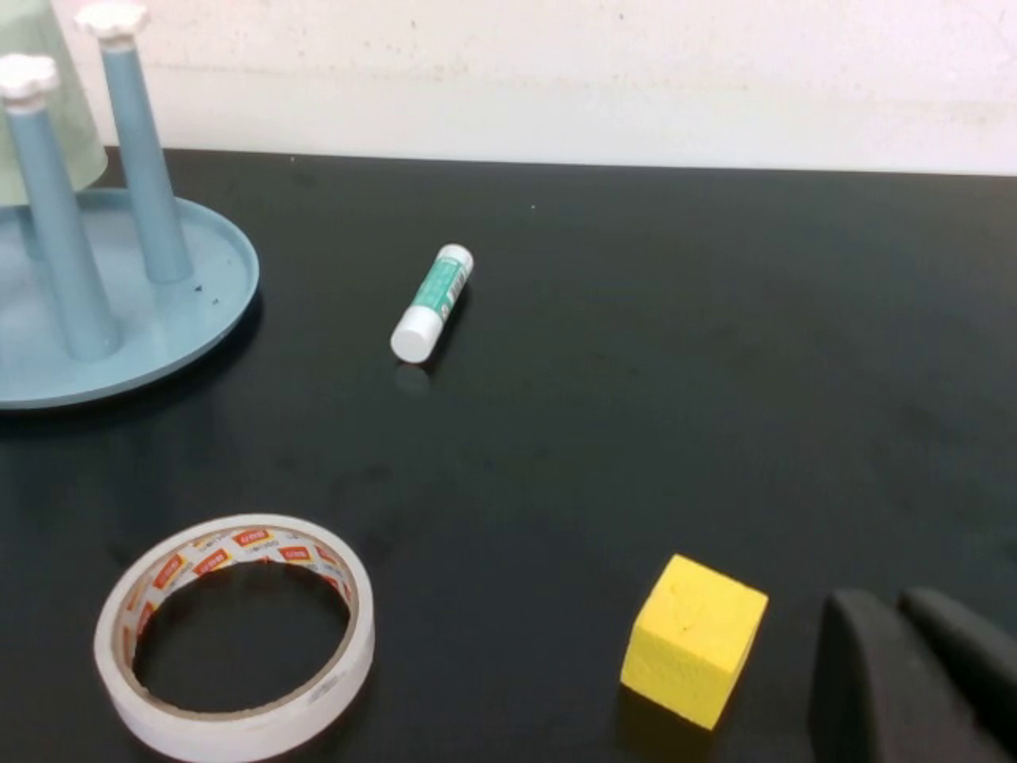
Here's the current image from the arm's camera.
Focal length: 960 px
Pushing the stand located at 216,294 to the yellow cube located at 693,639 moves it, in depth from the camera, closer
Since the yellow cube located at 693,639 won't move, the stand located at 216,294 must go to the right in the image to meet it.
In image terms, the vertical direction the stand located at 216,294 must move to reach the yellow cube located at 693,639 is down.
